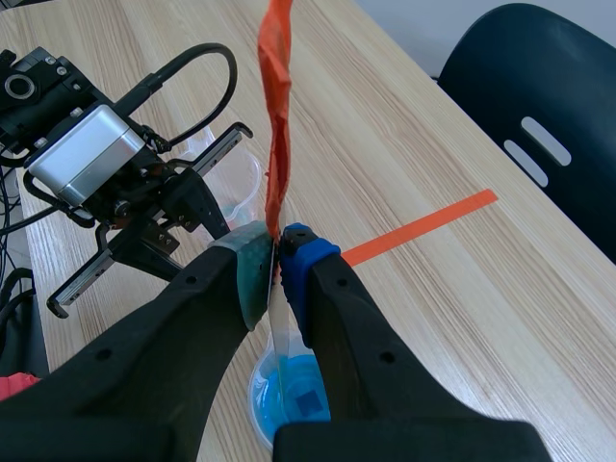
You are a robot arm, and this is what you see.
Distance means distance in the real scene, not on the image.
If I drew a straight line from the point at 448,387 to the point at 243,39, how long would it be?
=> It comes to 23.6 inches.
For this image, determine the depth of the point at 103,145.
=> Depth: 8.9 inches.
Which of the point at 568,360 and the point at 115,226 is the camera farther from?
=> The point at 568,360 is further.
